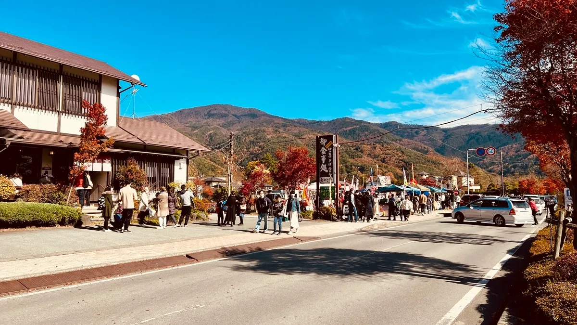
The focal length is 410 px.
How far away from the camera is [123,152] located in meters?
21.9

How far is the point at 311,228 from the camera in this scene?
1852 cm

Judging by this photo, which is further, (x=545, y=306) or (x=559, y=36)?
(x=559, y=36)

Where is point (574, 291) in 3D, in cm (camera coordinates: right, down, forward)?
(367, 165, 529)

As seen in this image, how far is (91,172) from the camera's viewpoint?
21438 mm

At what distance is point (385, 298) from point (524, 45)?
5.95m

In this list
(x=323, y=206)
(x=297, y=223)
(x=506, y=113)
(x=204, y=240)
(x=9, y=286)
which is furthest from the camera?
(x=323, y=206)

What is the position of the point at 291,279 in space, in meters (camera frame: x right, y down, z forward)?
(0.05, 2.26, 8.02)

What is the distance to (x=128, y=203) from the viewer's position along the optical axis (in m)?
13.5

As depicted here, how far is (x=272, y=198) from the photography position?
1695cm

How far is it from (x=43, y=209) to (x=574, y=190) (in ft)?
48.7

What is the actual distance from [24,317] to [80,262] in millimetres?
3931

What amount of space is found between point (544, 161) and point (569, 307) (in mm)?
31076

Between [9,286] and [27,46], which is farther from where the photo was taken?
[27,46]

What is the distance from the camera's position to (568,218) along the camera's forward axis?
859 centimetres

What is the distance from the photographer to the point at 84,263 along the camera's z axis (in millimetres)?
9203

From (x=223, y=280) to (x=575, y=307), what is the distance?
5.55 metres

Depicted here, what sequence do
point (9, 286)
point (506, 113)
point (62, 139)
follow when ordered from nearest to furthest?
point (9, 286) → point (506, 113) → point (62, 139)

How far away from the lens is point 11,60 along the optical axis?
18422 millimetres

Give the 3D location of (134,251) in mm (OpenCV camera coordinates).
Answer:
(-4073, 2351, 10906)

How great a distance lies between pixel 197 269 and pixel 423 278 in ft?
15.8

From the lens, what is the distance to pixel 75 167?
16688mm

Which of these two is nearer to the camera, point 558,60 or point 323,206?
point 558,60
